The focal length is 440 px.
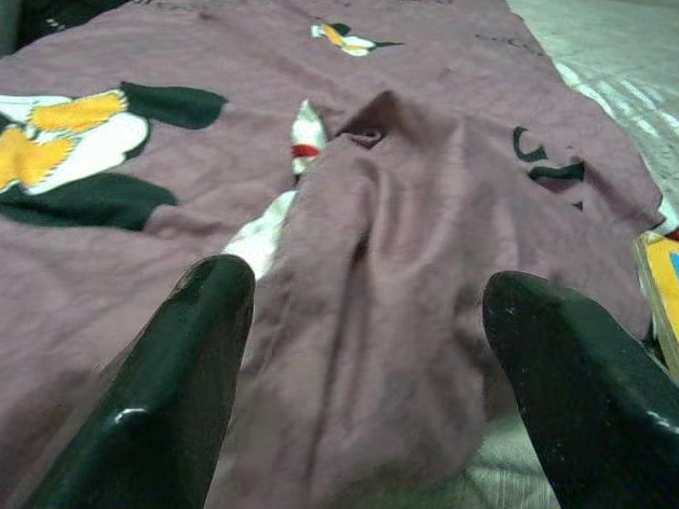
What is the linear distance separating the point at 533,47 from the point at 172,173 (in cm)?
58.7

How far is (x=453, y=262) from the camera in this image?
0.524ft

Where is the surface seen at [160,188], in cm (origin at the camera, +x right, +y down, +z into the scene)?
(-11.4, -4.2, 27.9)

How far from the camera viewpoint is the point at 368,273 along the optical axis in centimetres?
15.8

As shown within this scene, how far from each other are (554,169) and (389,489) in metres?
0.26

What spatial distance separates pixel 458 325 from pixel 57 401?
5.24 inches

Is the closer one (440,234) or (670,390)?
(670,390)

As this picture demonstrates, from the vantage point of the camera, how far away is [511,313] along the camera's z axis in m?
0.09

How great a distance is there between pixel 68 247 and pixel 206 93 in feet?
0.78

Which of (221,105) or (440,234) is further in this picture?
(221,105)

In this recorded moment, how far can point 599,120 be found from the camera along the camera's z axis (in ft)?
1.21

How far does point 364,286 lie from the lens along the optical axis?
160 millimetres

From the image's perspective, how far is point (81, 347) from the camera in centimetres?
14.0

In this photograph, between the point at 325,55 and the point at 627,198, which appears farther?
the point at 325,55

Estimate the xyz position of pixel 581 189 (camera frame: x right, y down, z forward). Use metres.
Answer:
(0.172, -0.047, 0.308)

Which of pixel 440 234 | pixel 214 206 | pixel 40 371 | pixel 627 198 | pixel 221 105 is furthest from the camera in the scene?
pixel 221 105

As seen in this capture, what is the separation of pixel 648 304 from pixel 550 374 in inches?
8.13

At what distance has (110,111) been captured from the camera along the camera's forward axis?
356mm

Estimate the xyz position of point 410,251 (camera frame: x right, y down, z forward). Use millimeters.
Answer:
(26, -1, 162)

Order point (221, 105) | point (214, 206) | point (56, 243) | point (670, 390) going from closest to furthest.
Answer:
point (670, 390) < point (56, 243) < point (214, 206) < point (221, 105)

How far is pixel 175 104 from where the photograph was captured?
36.6 centimetres

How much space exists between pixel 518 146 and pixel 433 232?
0.21 m

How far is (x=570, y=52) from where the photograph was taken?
0.71 meters
